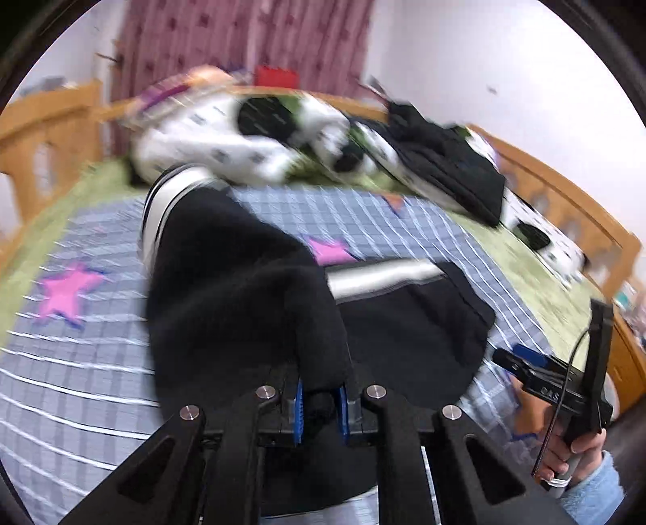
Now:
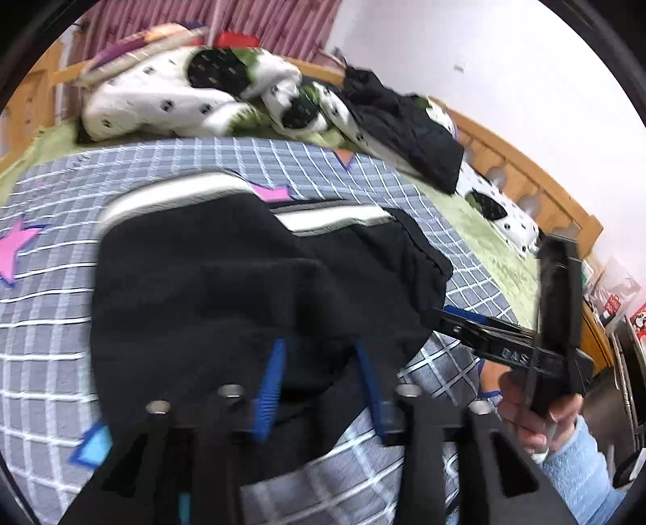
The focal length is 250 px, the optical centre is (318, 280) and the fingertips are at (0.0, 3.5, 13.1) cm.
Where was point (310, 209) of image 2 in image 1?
[367, 269]
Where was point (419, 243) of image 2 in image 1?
[467, 297]
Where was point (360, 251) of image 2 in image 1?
[414, 310]
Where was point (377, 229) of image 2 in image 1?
[429, 287]
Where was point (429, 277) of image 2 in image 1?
[473, 330]
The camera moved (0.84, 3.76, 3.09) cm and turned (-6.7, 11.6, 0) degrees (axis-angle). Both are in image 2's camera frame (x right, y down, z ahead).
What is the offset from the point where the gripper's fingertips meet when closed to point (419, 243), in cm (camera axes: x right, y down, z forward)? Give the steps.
In image 1: (467, 297)
Lens distortion: too large to triangulate
Depth by eye ≈ 33.5 cm
Right of the camera ≈ 14.5 cm
Down from the camera ≈ -5.3 cm
Offset = (right, down, depth) − fingertips = (14.5, -5.3, 33.5) − (0.0, 3.5, 13.1) = (14.5, -8.8, 20.4) cm
Between the fingers? no
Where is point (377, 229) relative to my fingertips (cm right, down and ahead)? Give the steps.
In image 1: (429, 287)
Lens distortion: too large to triangulate
Depth by eye ≈ 33.4 cm
Right of the camera ≈ 8.1 cm
Down from the camera ≈ -7.0 cm
Offset = (right, down, depth) − fingertips = (8.1, -7.0, 33.4) − (0.0, 3.5, 13.1) = (8.1, -10.5, 20.3) cm
Between the fingers? no
